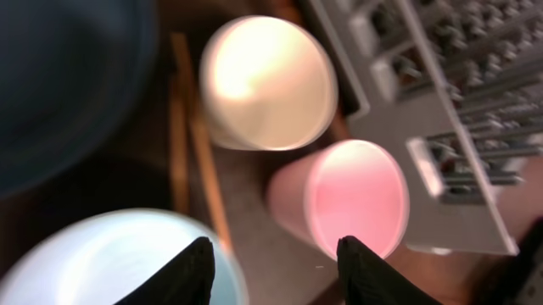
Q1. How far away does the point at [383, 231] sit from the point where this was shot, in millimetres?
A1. 174 millimetres.

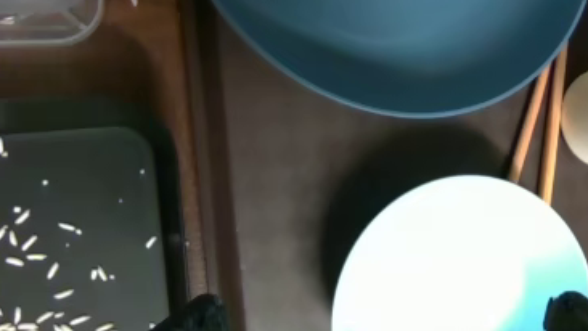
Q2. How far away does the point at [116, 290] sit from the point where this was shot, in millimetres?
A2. 239 millimetres.

